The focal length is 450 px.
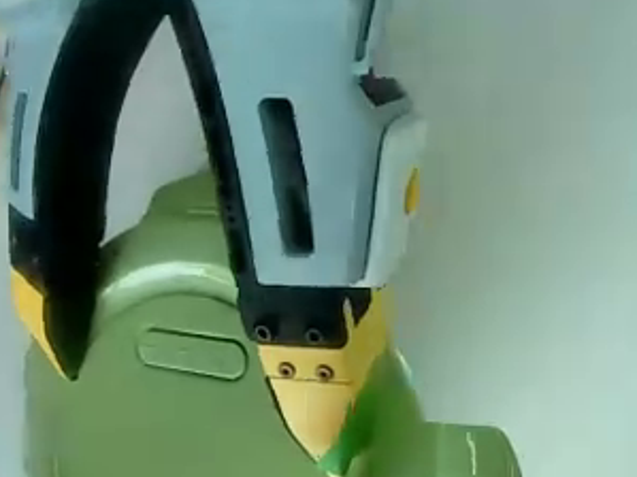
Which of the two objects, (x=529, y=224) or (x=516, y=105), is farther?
(x=516, y=105)

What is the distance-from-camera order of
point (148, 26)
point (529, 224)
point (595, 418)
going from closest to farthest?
point (148, 26), point (595, 418), point (529, 224)

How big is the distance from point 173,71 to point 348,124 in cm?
25.5

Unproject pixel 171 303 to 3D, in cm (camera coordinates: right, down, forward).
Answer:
(-5.2, 2.0, 15.0)

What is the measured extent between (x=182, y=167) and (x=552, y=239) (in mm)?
202

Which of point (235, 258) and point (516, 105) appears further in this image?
point (516, 105)

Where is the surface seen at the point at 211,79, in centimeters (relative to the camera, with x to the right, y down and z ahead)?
(-1.9, -2.7, 7.3)

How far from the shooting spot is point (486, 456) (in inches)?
4.36

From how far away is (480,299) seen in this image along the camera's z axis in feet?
0.63

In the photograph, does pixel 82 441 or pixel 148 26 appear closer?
pixel 148 26

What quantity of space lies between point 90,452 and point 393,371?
0.396ft

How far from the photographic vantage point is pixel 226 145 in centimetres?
7.8

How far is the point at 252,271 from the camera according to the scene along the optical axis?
8.8cm

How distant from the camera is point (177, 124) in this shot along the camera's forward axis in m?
0.26

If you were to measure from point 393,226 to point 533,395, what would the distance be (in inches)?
5.66

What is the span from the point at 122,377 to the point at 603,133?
25.5 centimetres

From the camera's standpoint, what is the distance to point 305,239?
0.08m

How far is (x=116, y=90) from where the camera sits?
0.363ft

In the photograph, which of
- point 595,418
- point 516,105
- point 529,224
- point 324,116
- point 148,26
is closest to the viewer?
point 324,116

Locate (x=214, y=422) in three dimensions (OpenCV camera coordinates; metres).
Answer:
(-0.036, 0.057, 0.136)

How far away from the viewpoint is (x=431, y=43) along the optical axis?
0.24 metres

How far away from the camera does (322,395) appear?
0.09 metres
